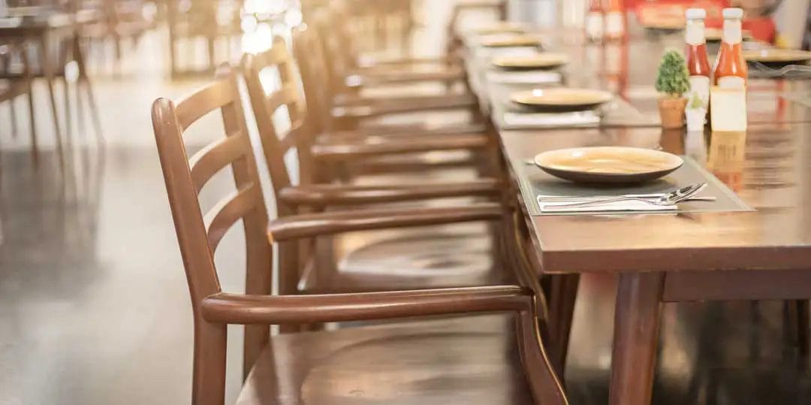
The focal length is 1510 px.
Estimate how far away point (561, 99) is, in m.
3.526
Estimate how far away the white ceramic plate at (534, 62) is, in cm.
436.8
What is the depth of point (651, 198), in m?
2.507
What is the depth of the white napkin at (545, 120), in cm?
330.4
